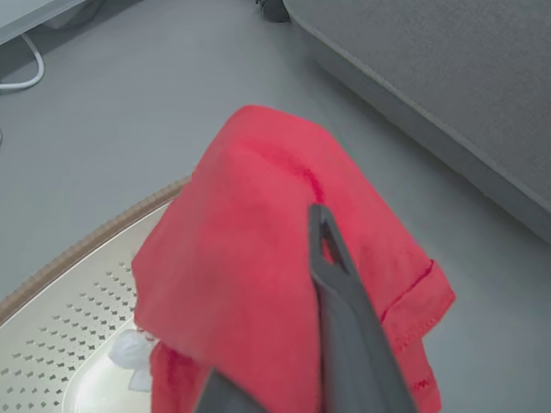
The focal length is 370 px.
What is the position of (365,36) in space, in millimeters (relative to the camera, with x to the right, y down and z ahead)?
(96, -182, 381)

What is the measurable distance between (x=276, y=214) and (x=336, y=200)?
0.025 m

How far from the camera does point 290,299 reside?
0.071 metres

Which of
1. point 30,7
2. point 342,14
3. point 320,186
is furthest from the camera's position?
point 30,7

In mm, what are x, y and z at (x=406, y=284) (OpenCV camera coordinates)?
(40, 24, 111)

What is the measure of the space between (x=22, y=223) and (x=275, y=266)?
49.7 centimetres

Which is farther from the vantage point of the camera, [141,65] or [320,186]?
[141,65]

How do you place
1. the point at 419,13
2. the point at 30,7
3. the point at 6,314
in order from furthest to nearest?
1. the point at 30,7
2. the point at 419,13
3. the point at 6,314

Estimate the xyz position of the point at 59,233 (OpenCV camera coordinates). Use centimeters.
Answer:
(-25.4, 3.2, 46.7)

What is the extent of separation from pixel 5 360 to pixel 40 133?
0.328 m

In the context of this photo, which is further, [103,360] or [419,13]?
[103,360]

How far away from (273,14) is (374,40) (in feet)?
0.977

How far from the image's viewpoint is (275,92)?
55.7cm

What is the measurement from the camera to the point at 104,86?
0.556 metres

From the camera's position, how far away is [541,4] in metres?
0.240

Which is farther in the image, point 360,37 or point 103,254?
point 360,37

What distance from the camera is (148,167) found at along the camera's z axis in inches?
19.82

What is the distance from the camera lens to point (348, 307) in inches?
2.68

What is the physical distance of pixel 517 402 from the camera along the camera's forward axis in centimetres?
38.3

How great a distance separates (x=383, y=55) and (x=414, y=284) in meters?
0.332

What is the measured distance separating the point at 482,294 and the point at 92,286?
1.370ft

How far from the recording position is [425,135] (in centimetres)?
42.8

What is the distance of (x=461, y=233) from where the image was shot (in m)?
0.463
